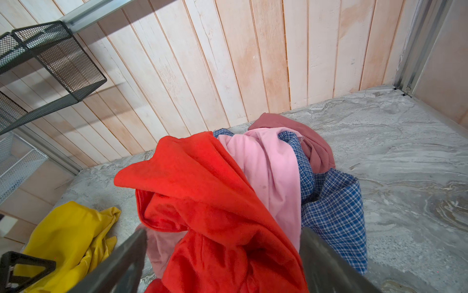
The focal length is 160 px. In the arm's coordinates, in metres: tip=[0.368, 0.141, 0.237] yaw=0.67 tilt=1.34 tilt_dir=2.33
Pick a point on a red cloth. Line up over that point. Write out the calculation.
Red cloth: at (236, 253)
Spot straight below the gripper: (256, 275)
Offset right in the picture ~ -0.016 m
Offset up in the picture ~ 0.017 m
Picture right, in the arm's axes = (cos(yaw), sin(yaw)) = (cos(0.67), sin(0.67)) = (0.784, 0.621)
Picture up, in the arm's axes = (-sin(yaw), cos(yaw)) = (-0.621, 0.784)
Move = offset right * picture right + offset up * picture up = -0.016 * (0.784, 0.621) + 0.017 * (-0.621, 0.784) = (-0.023, 0.003) m
Target = tip + move = (0.368, 0.141) + (-0.023, 0.003) = (0.345, 0.144) m
Distance to move = sqrt((-0.023)**2 + 0.003**2) = 0.023 m
Lined up before moving (within 0.02 m)? 0.023 >= 0.02, so no
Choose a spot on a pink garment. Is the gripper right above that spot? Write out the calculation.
Pink garment: at (264, 156)
Spot straight below the gripper: (256, 275)
Offset right in the picture ~ 0.032 m
Offset up in the picture ~ 0.157 m
Picture right, in the arm's axes = (cos(yaw), sin(yaw)) = (cos(0.67), sin(0.67)) = (0.784, 0.621)
Picture up, in the arm's axes = (-sin(yaw), cos(yaw)) = (-0.621, 0.784)
Move = offset right * picture right + offset up * picture up = 0.032 * (0.784, 0.621) + 0.157 * (-0.621, 0.784) = (-0.072, 0.143) m
Target = tip + move = (0.368, 0.141) + (-0.072, 0.143) = (0.296, 0.284) m
Distance to move = sqrt((-0.072)**2 + 0.143**2) = 0.160 m
Lined up (within 0.02 m)? 0.160 >= 0.02, so no
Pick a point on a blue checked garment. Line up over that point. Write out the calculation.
Blue checked garment: at (332, 213)
Spot straight below the gripper: (256, 275)
Offset right in the picture ~ 0.092 m
Offset up in the picture ~ 0.057 m
Picture right, in the arm's axes = (cos(yaw), sin(yaw)) = (cos(0.67), sin(0.67)) = (0.784, 0.621)
Picture up, in the arm's axes = (-sin(yaw), cos(yaw)) = (-0.621, 0.784)
Move = offset right * picture right + offset up * picture up = 0.092 * (0.784, 0.621) + 0.057 * (-0.621, 0.784) = (0.037, 0.102) m
Target = tip + move = (0.368, 0.141) + (0.037, 0.102) = (0.405, 0.243) m
Distance to move = sqrt(0.037**2 + 0.102**2) = 0.109 m
Lined up before moving (within 0.02 m)? 0.109 >= 0.02, so no
